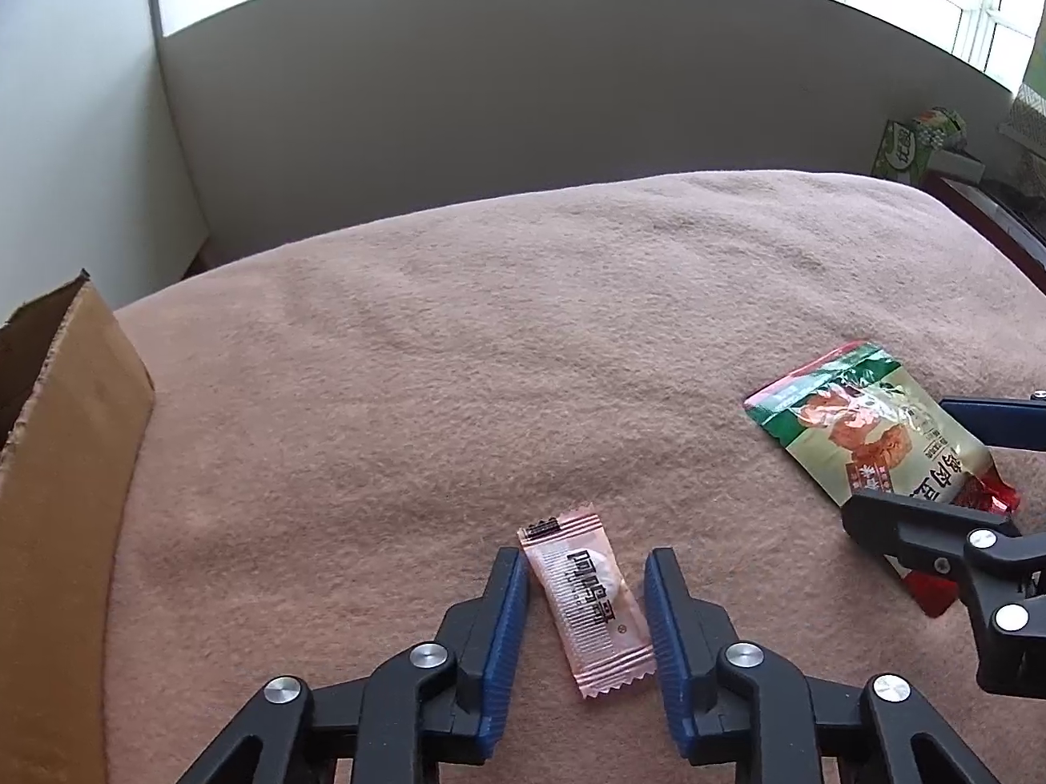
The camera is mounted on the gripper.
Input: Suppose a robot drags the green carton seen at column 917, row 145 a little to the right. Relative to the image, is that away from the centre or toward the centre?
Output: away from the centre
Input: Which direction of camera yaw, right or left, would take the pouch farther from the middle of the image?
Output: left
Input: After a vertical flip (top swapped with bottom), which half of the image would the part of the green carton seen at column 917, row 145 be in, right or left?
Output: right
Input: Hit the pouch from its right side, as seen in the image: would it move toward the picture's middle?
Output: yes
